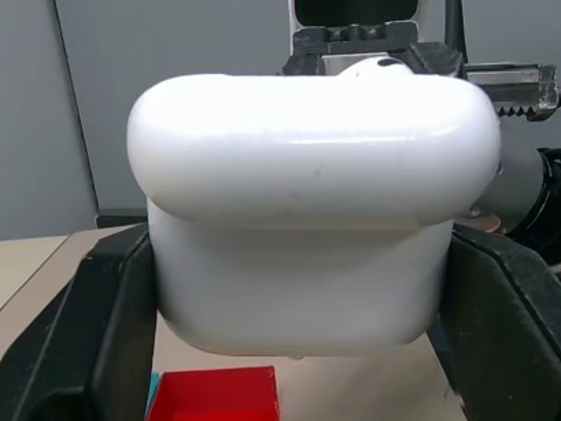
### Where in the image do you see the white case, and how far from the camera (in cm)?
(303, 224), 7.5 cm

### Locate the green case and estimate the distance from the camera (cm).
Not in the image.

